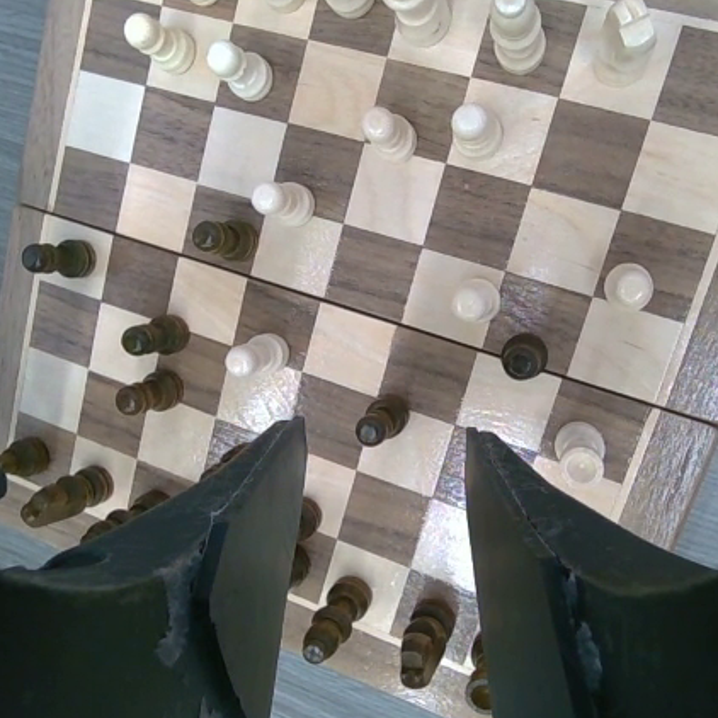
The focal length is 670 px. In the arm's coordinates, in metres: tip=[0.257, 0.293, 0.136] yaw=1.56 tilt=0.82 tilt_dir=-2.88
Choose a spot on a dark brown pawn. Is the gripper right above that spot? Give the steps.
Dark brown pawn: pixel (351, 596)
Going straight down, the gripper lands at: (458, 393)
Error right in the picture ≈ -0.039 m
Error up in the picture ≈ -0.077 m
Picture right, in the arm's axes = (cos(yaw), sin(yaw)) = (cos(1.56), sin(1.56)) = (0.011, 1.000)
Picture up, in the arm's axes = (-sin(yaw), cos(yaw)) = (-1.000, 0.011)
Move = error right × picture right + error up × picture up = -0.039 × (0.011, 1.000) + (-0.077) × (-1.000, 0.011) = (0.077, -0.040) m
New position = tip + move = (0.257, 0.293) + (0.077, -0.040) = (0.334, 0.253) m
Length of the move = √(0.077² + (-0.040)²) = 0.087 m
Lined up (within 0.02 m)? 0.087 ≥ 0.02, so no
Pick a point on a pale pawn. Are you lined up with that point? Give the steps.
Pale pawn: pixel (170, 46)
Going straight down, the gripper lands at: (458, 393)
Error right in the picture ≈ -0.102 m
Error up in the picture ≈ 0.123 m
Picture right, in the arm's axes = (cos(yaw), sin(yaw)) = (cos(1.56), sin(1.56)) = (0.011, 1.000)
Picture up, in the arm's axes = (-sin(yaw), cos(yaw)) = (-1.000, 0.011)
Move = error right × picture right + error up × picture up = -0.102 × (0.011, 1.000) + 0.123 × (-1.000, 0.011) = (-0.124, -0.101) m
New position = tip + move = (0.257, 0.293) + (-0.124, -0.101) = (0.133, 0.192) m
Length of the move = √((-0.124)² + (-0.101)²) = 0.160 m
Lined up (within 0.02 m)? 0.160 ≥ 0.02, so no
